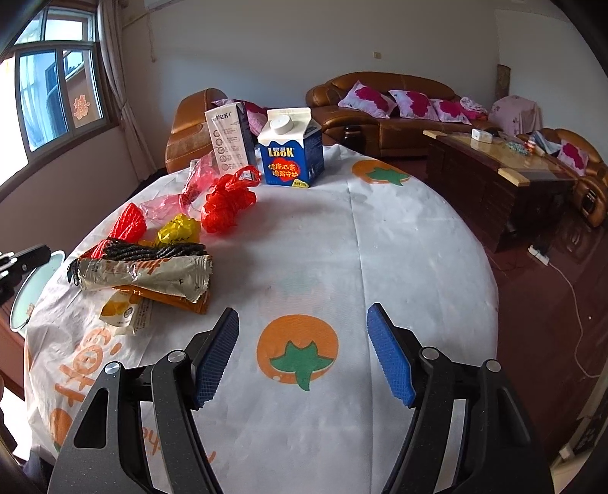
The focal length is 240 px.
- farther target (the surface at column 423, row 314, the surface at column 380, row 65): The surface at column 380, row 65.
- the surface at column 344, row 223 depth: 249mm.
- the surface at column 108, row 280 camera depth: 162mm.
